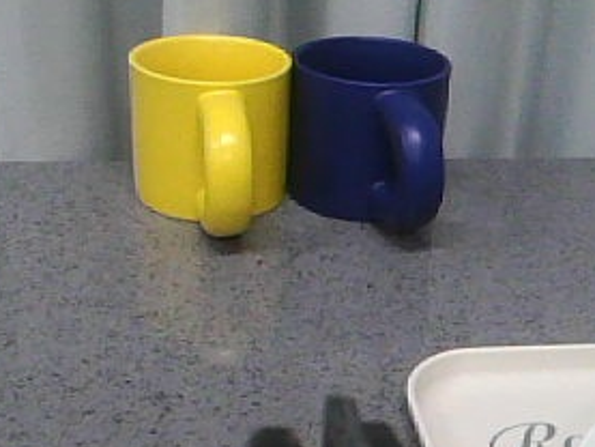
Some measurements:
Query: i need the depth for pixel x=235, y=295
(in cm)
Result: Pixel x=235, y=295 lies at roughly 51.0 cm from the camera.
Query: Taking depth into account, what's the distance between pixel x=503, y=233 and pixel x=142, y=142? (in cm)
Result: A string stretched from pixel x=503, y=233 to pixel x=142, y=142 would measure 20.6 cm.
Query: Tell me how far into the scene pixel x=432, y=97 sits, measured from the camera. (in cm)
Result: The distance between the lens and pixel x=432, y=97 is 56.7 cm.
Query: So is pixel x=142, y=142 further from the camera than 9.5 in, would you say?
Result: yep
